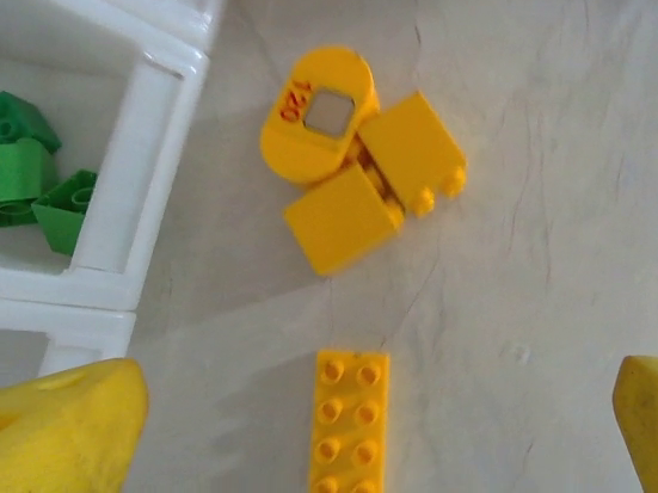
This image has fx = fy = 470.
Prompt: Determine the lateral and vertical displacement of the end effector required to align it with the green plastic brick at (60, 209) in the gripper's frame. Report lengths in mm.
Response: Move the gripper 146 mm to the left and 23 mm down.

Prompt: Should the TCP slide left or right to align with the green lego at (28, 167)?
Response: I'm going with left.

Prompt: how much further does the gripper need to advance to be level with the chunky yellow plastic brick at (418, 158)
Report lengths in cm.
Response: Roughly 11.5 cm ahead of the tips.

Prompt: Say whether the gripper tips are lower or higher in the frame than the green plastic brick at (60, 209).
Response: The gripper tips are lower in the frame.

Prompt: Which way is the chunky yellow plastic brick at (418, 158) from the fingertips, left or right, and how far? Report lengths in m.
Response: 0.017 m to the right, more or less.

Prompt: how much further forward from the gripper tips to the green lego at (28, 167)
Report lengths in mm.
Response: About 135 mm along the axis.

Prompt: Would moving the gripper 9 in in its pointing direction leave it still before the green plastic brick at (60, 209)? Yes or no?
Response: No.

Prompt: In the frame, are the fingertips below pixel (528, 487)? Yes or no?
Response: No.

